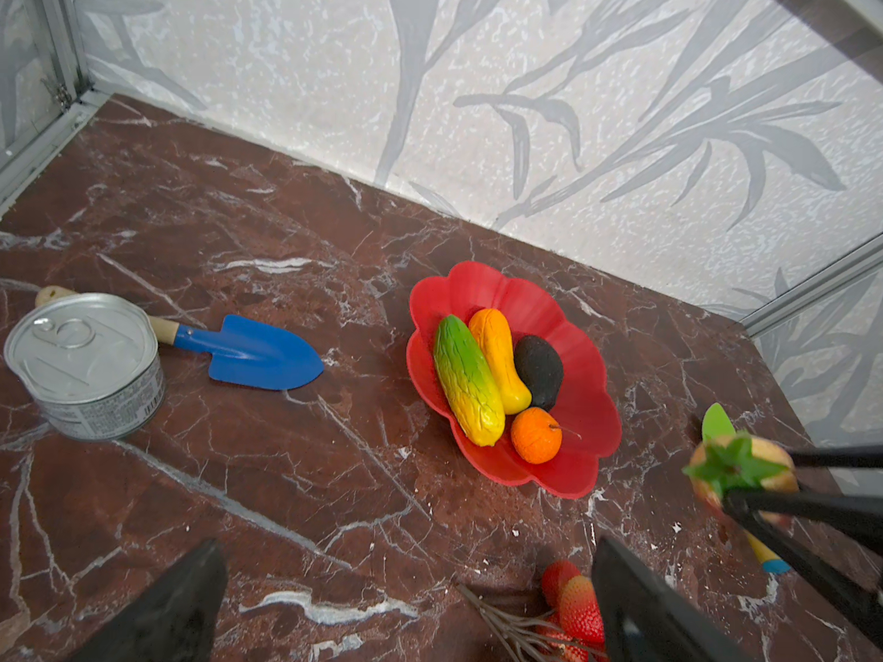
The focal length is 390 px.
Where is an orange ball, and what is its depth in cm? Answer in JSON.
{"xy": [537, 431], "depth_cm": 37.2}
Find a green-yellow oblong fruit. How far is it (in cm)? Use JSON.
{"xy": [472, 393], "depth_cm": 36.1}
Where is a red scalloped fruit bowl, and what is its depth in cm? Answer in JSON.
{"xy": [476, 289], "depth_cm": 46.1}
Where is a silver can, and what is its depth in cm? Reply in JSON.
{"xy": [80, 350], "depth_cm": 24.4}
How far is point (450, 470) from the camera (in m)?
0.362
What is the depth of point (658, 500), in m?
0.444
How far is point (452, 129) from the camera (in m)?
0.528
